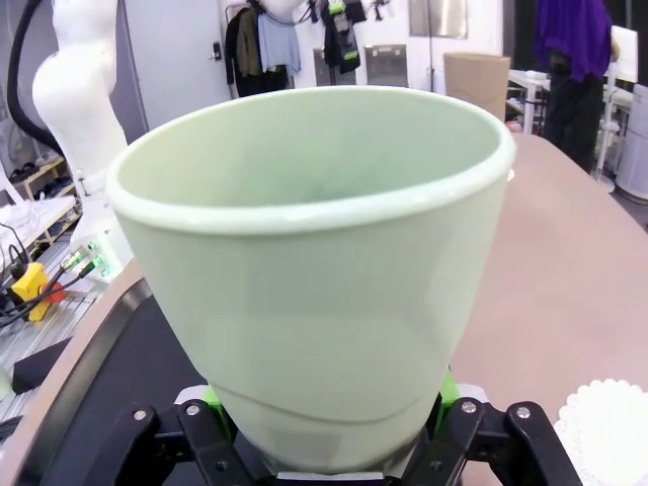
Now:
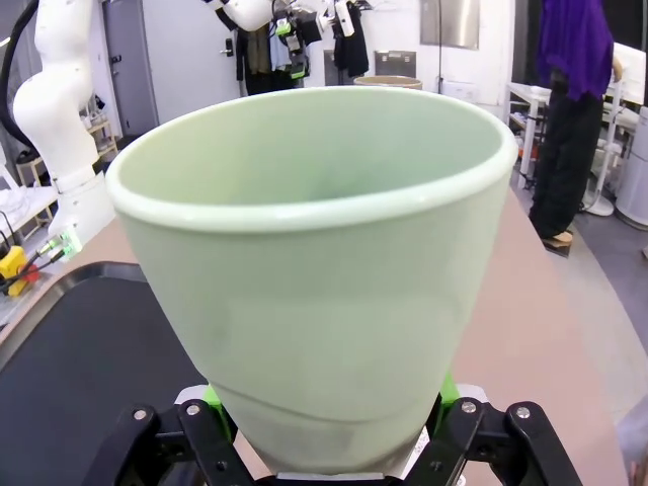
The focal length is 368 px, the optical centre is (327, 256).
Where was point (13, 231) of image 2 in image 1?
[24, 247]
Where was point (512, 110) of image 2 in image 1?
[508, 96]
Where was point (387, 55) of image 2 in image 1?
[377, 49]
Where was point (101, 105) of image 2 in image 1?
hidden
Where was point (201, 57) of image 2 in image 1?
[189, 62]
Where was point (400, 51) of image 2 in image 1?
[390, 44]
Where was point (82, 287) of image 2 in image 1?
hidden
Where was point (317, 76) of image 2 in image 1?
[308, 75]
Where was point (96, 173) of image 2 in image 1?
hidden
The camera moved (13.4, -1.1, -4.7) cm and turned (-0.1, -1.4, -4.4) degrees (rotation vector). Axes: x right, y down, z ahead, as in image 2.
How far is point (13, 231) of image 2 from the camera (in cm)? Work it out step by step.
Same point in image 1: (24, 247)
Lens distortion: too large to triangulate
Depth by eye ≈ 69.5 cm
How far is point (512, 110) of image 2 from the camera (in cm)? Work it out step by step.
Same point in image 1: (508, 96)
Lens distortion: too large to triangulate
Depth by eye ≈ 263.8 cm
